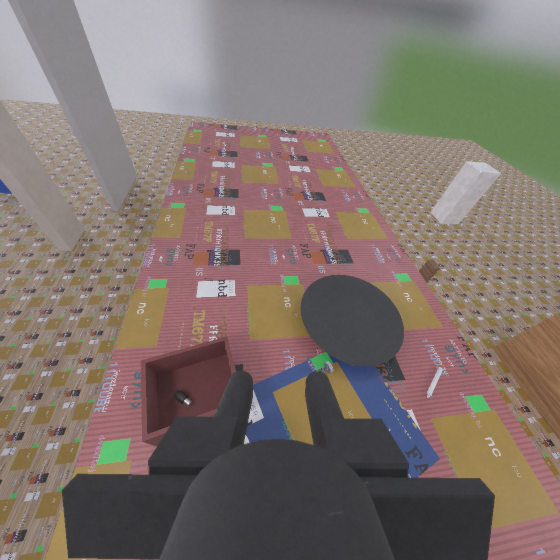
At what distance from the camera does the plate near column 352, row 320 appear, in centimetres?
It's about 60.3 centimetres away.
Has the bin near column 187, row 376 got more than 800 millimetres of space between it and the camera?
No.
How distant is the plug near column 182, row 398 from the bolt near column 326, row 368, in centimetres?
About 29.0 centimetres, straight-line.
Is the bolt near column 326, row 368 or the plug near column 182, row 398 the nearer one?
The plug is nearer.
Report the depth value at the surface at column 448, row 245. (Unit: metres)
It's about 2.343 metres away.
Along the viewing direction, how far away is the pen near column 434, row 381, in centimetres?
52.0 centimetres from the camera.
